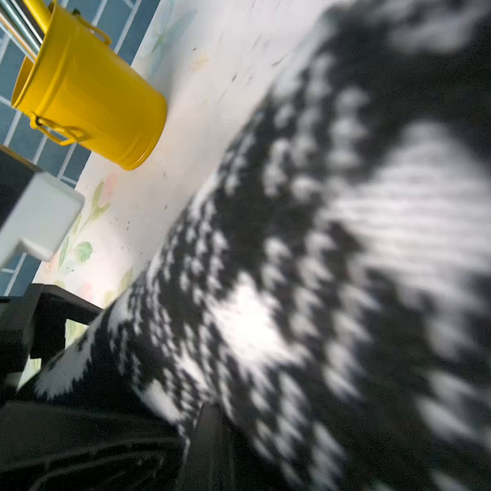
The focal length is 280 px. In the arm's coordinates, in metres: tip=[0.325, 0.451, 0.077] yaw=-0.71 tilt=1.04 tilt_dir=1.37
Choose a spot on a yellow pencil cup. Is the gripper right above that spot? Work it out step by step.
Yellow pencil cup: at (93, 93)
Spot straight below the gripper: (291, 397)
Error right in the picture ≈ -0.130 m
Error up in the picture ≈ 0.227 m
Picture right, in the arm's axes = (cos(yaw), sin(yaw)) = (cos(-0.71), sin(-0.71)) = (0.758, -0.652)
Picture up, in the arm's axes = (-sin(yaw), cos(yaw)) = (0.652, 0.758)
Move = error right × picture right + error up × picture up = -0.130 × (0.758, -0.652) + 0.227 × (0.652, 0.758) = (0.049, 0.257) m
New position = tip + move = (0.325, 0.451) + (0.049, 0.257) = (0.374, 0.708) m
Length of the move = √(0.049² + 0.257²) = 0.262 m
Lined up (within 0.02 m)? 0.262 ≥ 0.02, so no
